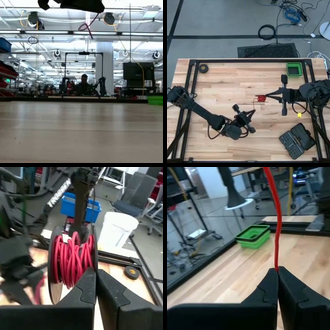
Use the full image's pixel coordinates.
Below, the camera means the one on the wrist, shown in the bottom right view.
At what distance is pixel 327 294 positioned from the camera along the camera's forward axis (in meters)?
0.304

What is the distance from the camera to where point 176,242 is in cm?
335.4

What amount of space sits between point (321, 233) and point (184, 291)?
50.3 centimetres

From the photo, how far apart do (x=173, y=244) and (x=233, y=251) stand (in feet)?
10.149

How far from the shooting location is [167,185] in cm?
246.1

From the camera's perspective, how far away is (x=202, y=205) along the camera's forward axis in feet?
16.721

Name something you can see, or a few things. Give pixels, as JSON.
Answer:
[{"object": "thin red cord", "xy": [279, 221]}]

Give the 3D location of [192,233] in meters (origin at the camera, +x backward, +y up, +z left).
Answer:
(-3.133, 0.301, 1.142)

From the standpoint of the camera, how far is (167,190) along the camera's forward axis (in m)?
2.478

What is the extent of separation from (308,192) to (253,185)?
1.864 m

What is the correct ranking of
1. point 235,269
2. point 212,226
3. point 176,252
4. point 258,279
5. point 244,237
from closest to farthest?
point 258,279 → point 235,269 → point 244,237 → point 176,252 → point 212,226

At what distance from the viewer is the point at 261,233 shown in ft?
1.886

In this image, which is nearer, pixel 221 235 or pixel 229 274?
pixel 229 274

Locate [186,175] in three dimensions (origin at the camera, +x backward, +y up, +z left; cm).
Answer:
(-256.2, 121.4, 102.3)

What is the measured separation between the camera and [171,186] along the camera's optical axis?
250.9 cm

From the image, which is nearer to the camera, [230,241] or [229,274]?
[229,274]

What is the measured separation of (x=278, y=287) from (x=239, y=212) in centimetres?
401.7

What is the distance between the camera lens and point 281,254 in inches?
19.47
